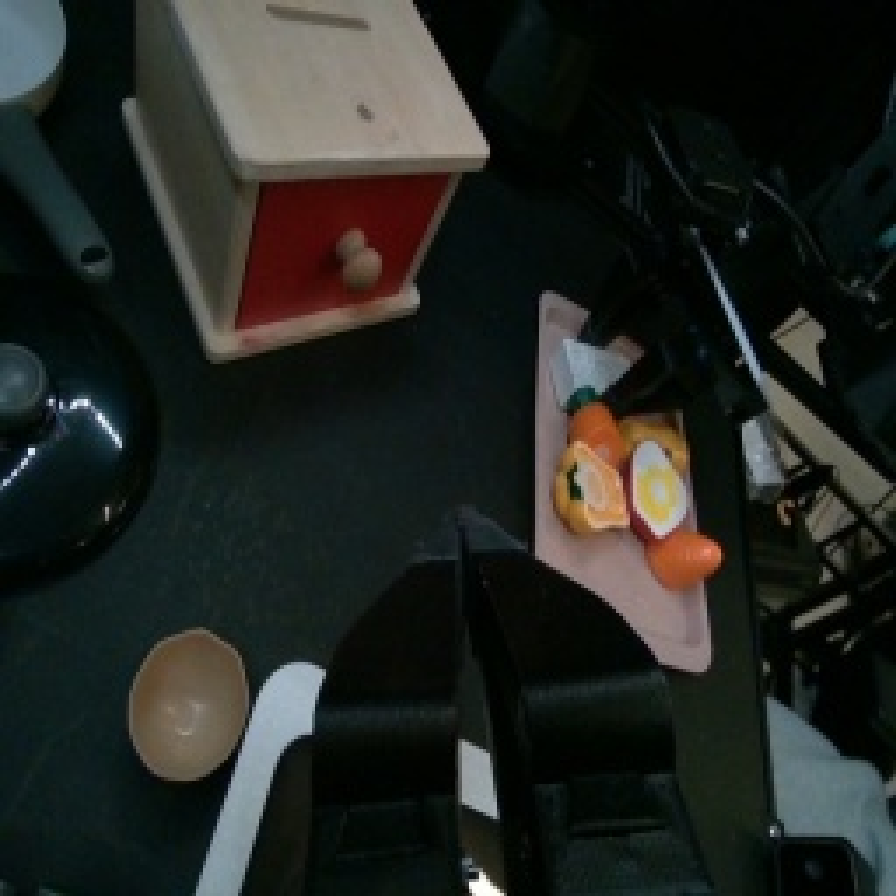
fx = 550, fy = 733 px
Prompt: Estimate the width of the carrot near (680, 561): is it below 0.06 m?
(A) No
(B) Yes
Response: B

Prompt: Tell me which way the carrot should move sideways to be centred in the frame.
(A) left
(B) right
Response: A

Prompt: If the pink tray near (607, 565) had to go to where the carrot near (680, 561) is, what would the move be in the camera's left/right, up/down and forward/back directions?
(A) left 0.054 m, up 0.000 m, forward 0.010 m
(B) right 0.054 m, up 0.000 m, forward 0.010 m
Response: B

